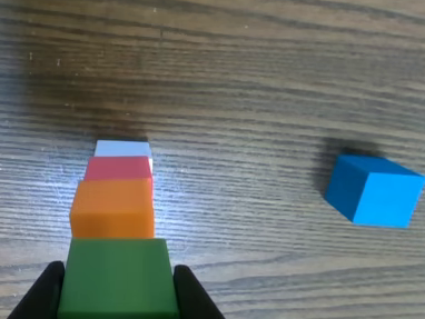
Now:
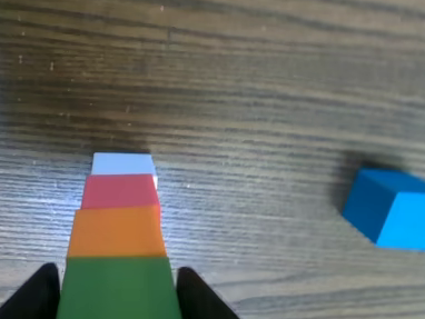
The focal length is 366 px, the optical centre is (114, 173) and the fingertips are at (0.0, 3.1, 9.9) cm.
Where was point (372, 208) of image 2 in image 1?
[349, 190]
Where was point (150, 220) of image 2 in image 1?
[144, 192]
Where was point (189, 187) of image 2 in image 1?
[183, 171]
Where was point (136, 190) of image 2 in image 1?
[131, 167]
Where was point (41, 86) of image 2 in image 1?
[49, 79]
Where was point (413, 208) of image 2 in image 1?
[383, 186]
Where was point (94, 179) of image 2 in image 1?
[95, 159]
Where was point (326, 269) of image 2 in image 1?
[312, 250]
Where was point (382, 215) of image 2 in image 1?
[356, 195]
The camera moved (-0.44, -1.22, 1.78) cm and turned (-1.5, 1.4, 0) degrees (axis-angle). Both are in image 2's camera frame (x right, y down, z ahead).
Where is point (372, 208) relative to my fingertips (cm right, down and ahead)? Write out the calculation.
In image 1: (349, 190)
Lens distortion: small
With the camera's turn undone = (349, 190) rotated by (1.5, -1.4, 0) degrees = (336, 180)
Parallax in x = 336 − 372 = -36 px
Pixels from centre = 336 − 114 = 222 px
Depth = (focal length × move right − pixels from centre × move ahead) / parallax = (366 × (-0.44) − 222 × 1.78) / (-36) = (-161.04 − 395.16) / (-36) = -556.2 / (-36) = 15.5 cm
Right of the camera = (x − centre x) × depth / focal length = (372 − 114) × 15.5 / 366 = 10.9 cm
Down from the camera = (y − centre y) × depth / focal length = (208 − 173) × 15.5 / 366 = 1.5 cm
From the fingertips = (right, down, depth) − fingertips = (10.9, 1.5, 15.5) − (0.0, 3.1, 9.9) = (10.9, -1.6, 5.6) cm
If I closed now, would that point be between the fingertips? no
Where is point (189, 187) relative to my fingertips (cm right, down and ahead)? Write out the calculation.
In image 1: (183, 171)
Lens distortion: small
With the camera's turn undone = (183, 171) rotated by (1.5, -1.4, 0) degrees = (174, 161)
Parallax in y = 161 − 187 = -26 px
Pixels from centre = 161 − 173 = -12 px
Depth = (focal length × move down − pixels from centre × move ahead) / parallax = (366 × (-1.22) − (-12) × 1.78) / (-26) = (-446.52 − (-21.36)) / (-26) = -425.16 / (-26) = 16.4 cm
Right of the camera = (x − centre x) × depth / focal length = (189 − 114) × 16.4 / 366 = 3.4 cm
Down from the camera = (y − centre y) × depth / focal length = (187 − 173) × 16.4 / 366 = 0.6 cm
From the fingertips = (right, down, depth) − fingertips = (3.4, 0.6, 16.4) − (0.0, 3.1, 9.9) = (3.4, -2.5, 6.5) cm
If I closed now, would that point be between the fingertips? no
